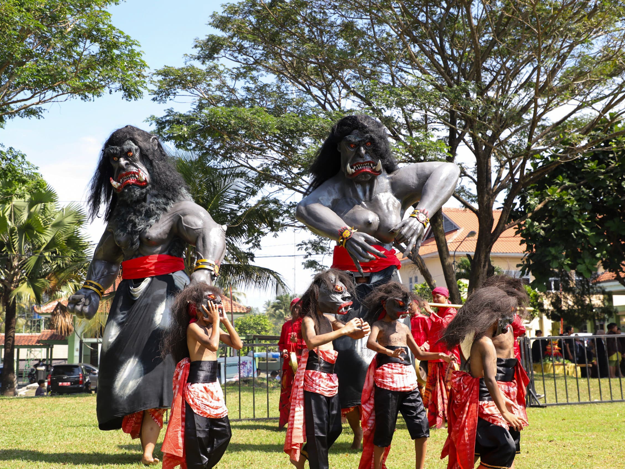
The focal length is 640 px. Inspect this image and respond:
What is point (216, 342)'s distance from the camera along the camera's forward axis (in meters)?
3.52

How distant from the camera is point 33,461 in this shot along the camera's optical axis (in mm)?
4802

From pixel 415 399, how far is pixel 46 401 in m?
9.91

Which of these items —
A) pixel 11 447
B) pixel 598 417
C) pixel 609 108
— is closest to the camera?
pixel 11 447

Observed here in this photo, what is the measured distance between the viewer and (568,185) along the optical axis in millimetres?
12134

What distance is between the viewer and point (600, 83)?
11008 mm

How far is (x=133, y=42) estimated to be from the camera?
11.1 meters

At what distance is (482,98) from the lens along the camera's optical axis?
36.8ft

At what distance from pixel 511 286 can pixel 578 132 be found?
328 inches

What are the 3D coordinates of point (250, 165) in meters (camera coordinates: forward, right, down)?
(12.63, -1.22, -1.34)

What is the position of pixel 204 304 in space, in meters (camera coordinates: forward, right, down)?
(3.54, -0.59, 0.38)

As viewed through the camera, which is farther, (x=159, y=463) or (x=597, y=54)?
(x=597, y=54)

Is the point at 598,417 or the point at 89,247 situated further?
the point at 89,247

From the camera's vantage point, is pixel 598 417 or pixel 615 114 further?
pixel 615 114

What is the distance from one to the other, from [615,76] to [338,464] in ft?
30.0

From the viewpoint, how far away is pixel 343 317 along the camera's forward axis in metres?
3.90

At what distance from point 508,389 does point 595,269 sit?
9.53 metres

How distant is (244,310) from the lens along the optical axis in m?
33.7

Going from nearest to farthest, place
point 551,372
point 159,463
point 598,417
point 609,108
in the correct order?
point 159,463 → point 598,417 → point 609,108 → point 551,372

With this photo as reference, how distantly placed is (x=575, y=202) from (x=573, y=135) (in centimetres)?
137

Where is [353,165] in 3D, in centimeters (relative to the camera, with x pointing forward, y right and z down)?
(384, 24, -41)

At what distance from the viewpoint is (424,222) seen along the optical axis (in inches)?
140

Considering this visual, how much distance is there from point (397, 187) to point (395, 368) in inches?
43.3
